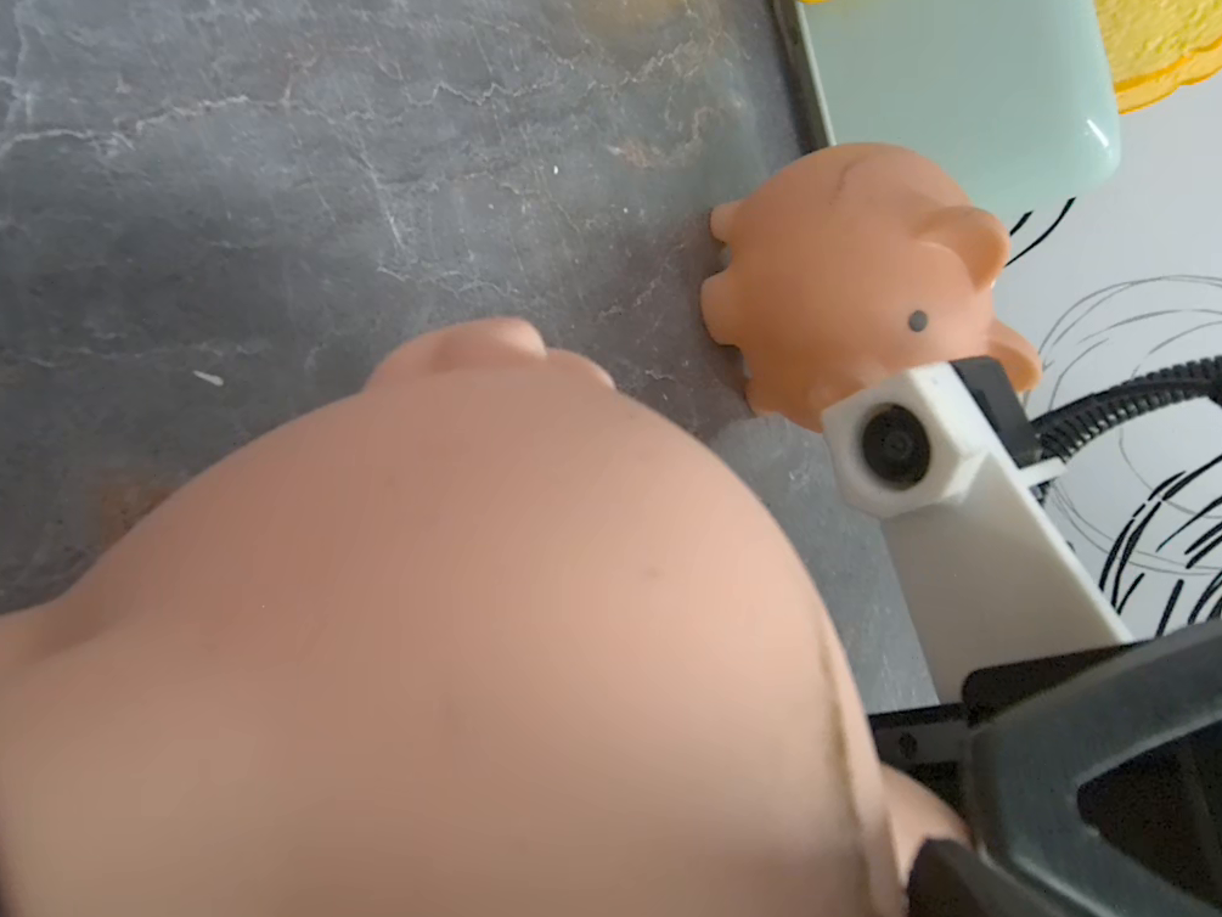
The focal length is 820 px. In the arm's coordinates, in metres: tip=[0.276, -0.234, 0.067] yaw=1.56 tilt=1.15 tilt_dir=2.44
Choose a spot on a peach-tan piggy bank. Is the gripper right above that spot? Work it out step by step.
Peach-tan piggy bank: at (866, 260)
Where the gripper would land: (523, 849)
Gap right in the image: about 0.208 m
Gap up in the image: about 0.150 m
Image right, in the arm's axes = (cos(yaw), sin(yaw)) = (cos(1.56), sin(1.56)) = (0.011, 1.000)
Image up, in the arm's axes = (-sin(yaw), cos(yaw)) = (-1.000, 0.011)
Move = gap right * image right + gap up * image up = 0.208 * (0.011, 1.000) + 0.150 * (-1.000, 0.011) = (-0.148, 0.210) m
Target = tip + move = (0.276, -0.234) + (-0.148, 0.210) = (0.128, -0.024) m
Distance to move = sqrt((-0.148)^2 + 0.210^2) = 0.257 m
Lined up (within 0.02 m)? 0.257 >= 0.02, so no
